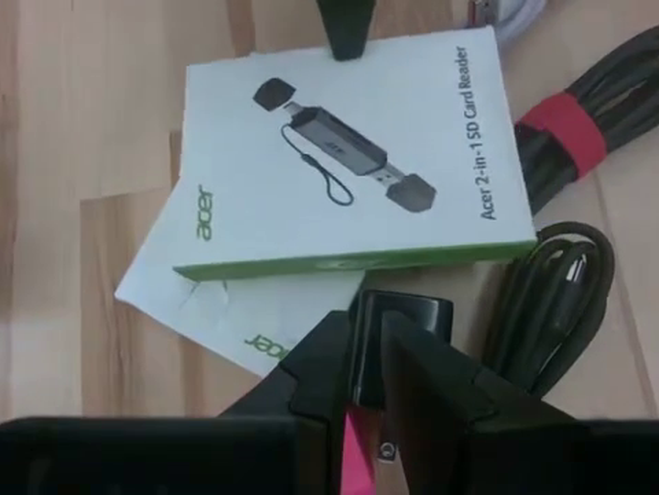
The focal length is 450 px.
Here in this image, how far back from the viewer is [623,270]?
0.17 meters

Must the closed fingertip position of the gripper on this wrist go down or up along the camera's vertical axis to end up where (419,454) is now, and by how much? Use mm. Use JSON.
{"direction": "down", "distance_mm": 17}

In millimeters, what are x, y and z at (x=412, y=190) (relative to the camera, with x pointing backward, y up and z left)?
(-159, 20, -29)

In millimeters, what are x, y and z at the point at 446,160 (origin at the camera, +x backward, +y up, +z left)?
(-160, 31, -42)

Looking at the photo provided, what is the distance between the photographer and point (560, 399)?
0.543 feet

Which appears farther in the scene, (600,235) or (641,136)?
(641,136)

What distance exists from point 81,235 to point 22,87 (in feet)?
0.28

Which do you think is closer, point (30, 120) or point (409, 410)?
point (409, 410)

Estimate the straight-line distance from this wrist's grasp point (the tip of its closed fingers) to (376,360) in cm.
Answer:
4.0

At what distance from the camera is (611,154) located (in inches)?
7.16

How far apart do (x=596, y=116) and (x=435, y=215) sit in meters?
0.07

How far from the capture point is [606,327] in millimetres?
169

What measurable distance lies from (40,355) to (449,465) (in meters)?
0.19

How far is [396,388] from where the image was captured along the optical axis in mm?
92

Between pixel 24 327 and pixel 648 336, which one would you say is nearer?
pixel 648 336

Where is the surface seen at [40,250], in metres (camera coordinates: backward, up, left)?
(-0.198, -0.002, 0.130)

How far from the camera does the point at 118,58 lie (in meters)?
0.21

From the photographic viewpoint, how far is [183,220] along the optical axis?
0.554 ft

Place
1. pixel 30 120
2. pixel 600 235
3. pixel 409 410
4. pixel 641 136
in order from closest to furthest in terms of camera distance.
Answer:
pixel 409 410, pixel 600 235, pixel 641 136, pixel 30 120

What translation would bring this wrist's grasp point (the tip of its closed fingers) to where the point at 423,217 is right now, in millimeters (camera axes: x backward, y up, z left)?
(-46, 29, -23)

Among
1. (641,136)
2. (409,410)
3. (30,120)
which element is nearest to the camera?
(409,410)

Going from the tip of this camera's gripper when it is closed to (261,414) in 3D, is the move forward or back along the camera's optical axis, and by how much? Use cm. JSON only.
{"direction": "back", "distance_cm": 5.0}

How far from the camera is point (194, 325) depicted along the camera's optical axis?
16.9 centimetres

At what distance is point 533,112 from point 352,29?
0.246 feet

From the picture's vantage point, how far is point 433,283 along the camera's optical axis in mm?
178

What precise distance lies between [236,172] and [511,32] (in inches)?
5.02
